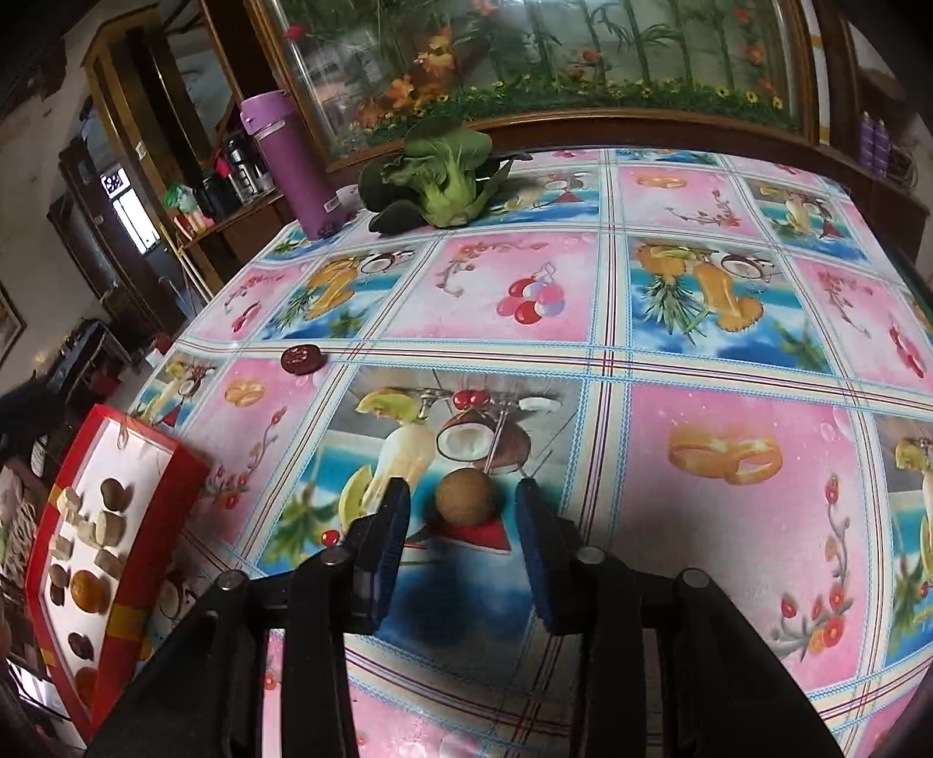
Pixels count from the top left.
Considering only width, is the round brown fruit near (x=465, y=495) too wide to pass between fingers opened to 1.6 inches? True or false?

False.

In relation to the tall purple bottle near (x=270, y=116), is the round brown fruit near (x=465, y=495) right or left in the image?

Right.

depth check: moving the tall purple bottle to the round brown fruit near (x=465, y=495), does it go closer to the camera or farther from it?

Closer.

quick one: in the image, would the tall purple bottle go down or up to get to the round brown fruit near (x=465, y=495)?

Down.

